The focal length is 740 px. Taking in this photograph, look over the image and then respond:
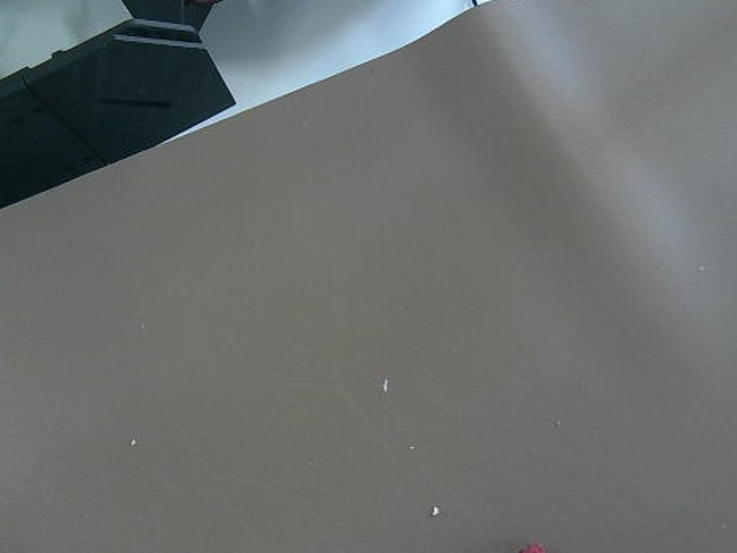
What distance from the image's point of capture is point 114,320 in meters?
0.445

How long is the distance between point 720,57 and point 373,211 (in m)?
0.237

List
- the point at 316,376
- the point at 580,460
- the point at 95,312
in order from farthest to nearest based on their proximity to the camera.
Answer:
the point at 95,312
the point at 316,376
the point at 580,460

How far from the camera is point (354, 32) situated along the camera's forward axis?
0.608 m

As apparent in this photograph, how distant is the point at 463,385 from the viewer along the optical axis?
40.9 centimetres

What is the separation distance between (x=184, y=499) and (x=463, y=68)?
0.306 meters

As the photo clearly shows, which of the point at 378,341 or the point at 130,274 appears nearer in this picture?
the point at 378,341

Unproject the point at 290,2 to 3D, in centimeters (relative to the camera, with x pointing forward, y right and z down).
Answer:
(62.4, -6.6, -23.4)

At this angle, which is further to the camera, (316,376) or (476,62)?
(476,62)

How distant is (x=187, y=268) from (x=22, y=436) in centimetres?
13.3

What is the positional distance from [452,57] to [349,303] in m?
0.172

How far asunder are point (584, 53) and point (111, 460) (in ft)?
1.229

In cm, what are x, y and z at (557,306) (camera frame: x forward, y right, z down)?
(41.6, 10.7, 1.7)

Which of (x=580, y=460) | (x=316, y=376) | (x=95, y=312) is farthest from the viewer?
(x=95, y=312)

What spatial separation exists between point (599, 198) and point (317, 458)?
221 mm

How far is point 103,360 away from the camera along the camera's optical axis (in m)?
0.439

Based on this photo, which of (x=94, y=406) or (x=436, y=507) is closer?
(x=436, y=507)

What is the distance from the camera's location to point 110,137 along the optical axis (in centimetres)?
52.4

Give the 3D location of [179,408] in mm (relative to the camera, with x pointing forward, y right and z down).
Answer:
(425, -107, 75)

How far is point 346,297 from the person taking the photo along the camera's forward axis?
0.433 metres

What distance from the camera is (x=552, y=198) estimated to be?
0.435 meters

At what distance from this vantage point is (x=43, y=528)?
1.359 feet

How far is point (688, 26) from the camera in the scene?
18.04 inches
